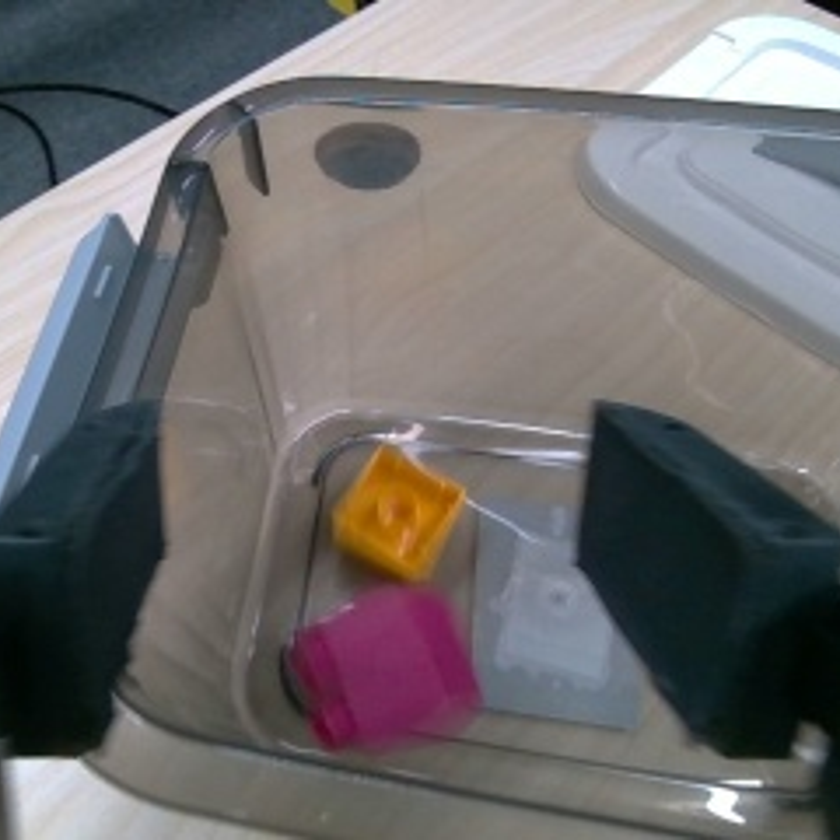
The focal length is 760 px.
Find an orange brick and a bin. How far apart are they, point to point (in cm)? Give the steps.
Orange brick: at (397, 512), depth: about 24.1 cm
Bin: at (197, 211), depth: about 17.7 cm
Offset across the image: about 9.4 cm
Depth offset = 24.1 - 17.7 = 6.4 cm
Straight-line distance = sqrt(offset across the image^2 + depth offset^2) = sqrt(9.4^2 + 6.4^2) = 11.4 cm
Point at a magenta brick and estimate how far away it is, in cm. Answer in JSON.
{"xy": [386, 670], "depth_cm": 21.1}
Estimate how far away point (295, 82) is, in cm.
18.8
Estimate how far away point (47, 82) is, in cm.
138.9
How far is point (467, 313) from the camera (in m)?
0.238
